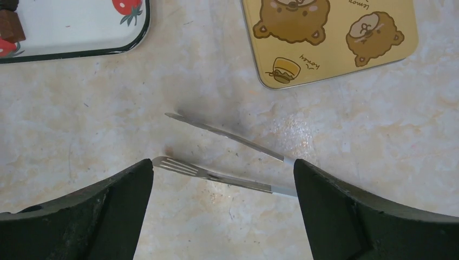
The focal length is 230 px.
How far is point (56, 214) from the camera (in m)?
0.065
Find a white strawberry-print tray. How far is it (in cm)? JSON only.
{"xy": [73, 28], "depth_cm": 29.7}
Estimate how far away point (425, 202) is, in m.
0.285
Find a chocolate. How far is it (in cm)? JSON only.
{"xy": [12, 32], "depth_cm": 29.1}
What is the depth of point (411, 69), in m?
0.275
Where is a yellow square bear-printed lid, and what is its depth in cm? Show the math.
Position in the image: (321, 40)
Opposite edges: (251, 44), (417, 44)
Apparent size = 417 - 251 = 166 px
Real size ≈ 18.9 cm
Depth = focal length * real size / apparent size = 230 * 18.9 / 166 = 26.2 cm
